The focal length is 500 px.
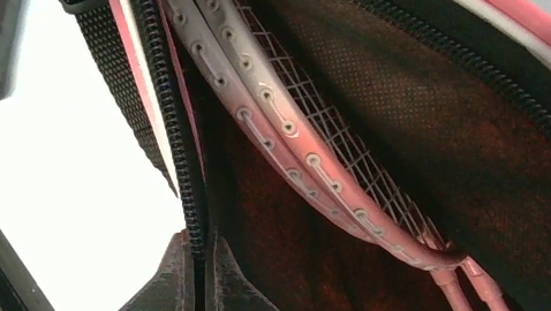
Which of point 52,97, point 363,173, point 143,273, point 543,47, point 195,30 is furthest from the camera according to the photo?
point 52,97

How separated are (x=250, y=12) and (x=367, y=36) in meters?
0.032

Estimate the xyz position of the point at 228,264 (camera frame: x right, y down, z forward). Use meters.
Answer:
(-0.011, 0.025, 0.113)

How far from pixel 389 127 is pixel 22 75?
32.1 centimetres

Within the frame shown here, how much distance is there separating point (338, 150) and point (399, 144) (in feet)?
0.061

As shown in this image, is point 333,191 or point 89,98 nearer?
point 333,191

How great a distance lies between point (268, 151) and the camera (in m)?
0.144

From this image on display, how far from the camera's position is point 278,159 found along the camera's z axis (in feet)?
0.474

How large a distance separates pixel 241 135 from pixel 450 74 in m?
0.057

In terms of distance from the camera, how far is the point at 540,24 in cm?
11.1

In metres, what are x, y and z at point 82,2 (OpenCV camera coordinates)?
(-0.057, -0.045, 0.142)

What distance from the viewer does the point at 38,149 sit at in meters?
0.361

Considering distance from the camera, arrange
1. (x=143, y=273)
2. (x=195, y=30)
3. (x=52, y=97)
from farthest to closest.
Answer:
(x=52, y=97) → (x=143, y=273) → (x=195, y=30)

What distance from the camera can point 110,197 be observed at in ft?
1.133

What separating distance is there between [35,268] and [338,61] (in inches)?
12.22

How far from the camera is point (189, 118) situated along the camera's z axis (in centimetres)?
12.6

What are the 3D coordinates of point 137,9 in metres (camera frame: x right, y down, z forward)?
(-0.033, -0.035, 0.118)

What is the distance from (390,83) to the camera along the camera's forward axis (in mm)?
142

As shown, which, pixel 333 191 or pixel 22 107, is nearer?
pixel 333 191

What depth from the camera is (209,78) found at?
13.6 centimetres

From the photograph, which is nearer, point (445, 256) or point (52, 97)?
point (445, 256)

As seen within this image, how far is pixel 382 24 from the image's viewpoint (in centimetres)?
12.9

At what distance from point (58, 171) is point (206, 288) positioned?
0.298 meters
